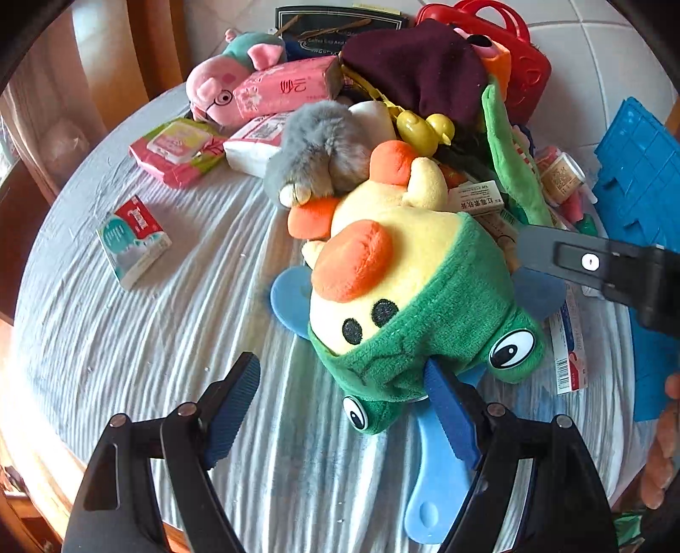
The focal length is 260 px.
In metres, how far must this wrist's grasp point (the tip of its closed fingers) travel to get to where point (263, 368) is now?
0.08

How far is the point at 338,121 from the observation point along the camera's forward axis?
0.18 meters

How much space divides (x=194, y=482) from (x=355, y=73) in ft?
1.20

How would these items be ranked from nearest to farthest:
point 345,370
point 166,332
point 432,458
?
point 345,370 → point 432,458 → point 166,332

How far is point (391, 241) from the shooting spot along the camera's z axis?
11.0cm

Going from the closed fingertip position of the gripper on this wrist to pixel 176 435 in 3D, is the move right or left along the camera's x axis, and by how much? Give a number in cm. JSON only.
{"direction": "left", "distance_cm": 4.7}

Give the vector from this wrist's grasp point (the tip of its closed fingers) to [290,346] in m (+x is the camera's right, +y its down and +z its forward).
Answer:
(-0.037, 0.010, 0.059)

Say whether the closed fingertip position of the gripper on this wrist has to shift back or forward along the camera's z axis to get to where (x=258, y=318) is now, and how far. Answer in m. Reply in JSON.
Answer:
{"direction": "forward", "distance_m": 0.066}

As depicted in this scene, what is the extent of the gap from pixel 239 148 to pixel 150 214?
4.61 inches

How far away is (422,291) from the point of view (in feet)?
0.33

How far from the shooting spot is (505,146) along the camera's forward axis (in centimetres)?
17.4

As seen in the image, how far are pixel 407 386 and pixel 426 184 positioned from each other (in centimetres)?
11.8

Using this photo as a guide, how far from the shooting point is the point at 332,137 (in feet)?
0.58

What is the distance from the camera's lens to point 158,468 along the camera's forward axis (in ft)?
0.43

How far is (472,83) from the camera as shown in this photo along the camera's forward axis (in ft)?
0.57

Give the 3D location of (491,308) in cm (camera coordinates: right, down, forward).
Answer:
(6.3, 0.9, 9.6)

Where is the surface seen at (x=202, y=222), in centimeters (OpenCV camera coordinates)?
(-13.8, -6.5, 23.3)

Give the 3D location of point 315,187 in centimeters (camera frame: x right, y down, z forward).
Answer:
(-1.7, -7.2, 18.0)

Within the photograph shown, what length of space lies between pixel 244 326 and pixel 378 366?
12.4cm

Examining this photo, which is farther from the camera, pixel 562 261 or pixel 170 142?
pixel 170 142

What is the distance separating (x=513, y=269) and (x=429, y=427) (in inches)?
6.09

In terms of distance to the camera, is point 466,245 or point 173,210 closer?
point 466,245

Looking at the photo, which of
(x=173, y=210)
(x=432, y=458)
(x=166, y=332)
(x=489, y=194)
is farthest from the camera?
(x=173, y=210)

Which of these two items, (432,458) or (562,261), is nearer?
(562,261)

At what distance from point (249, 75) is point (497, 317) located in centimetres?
37.2

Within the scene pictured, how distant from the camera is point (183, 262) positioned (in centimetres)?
21.2

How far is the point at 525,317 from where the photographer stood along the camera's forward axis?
0.09 metres
